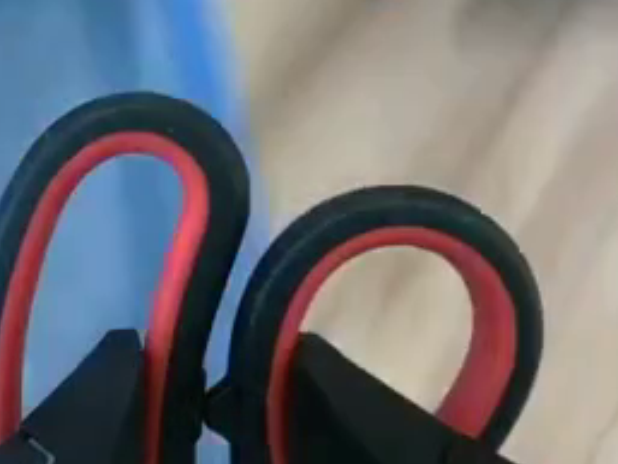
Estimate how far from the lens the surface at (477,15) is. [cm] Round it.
Around 39 cm.

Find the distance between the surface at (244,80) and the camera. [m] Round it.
Roughly 0.31 m from the viewpoint.

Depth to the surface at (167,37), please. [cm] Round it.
Looks like 29 cm.

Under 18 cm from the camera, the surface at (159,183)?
No

